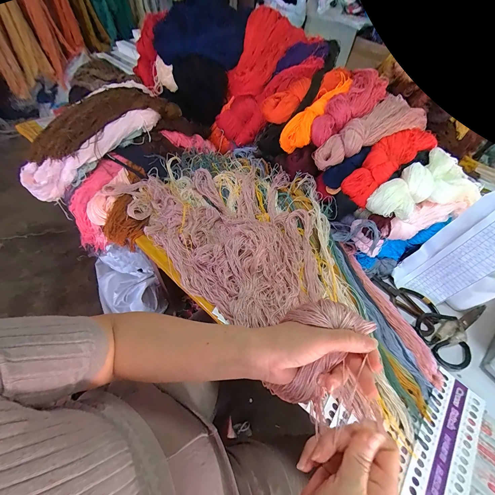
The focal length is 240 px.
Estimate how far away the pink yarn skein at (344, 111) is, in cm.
58.0
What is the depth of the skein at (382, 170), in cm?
57.8
